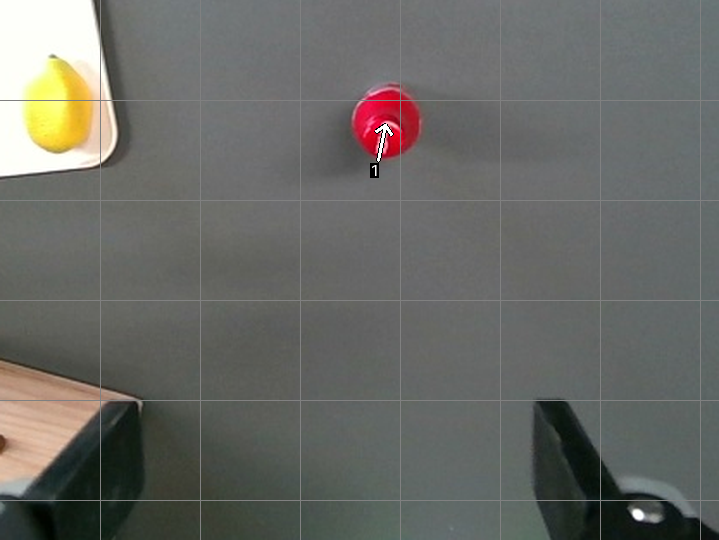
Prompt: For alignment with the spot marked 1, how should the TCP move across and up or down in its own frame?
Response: The move is 0.7 in to the right and 2.1 in up.

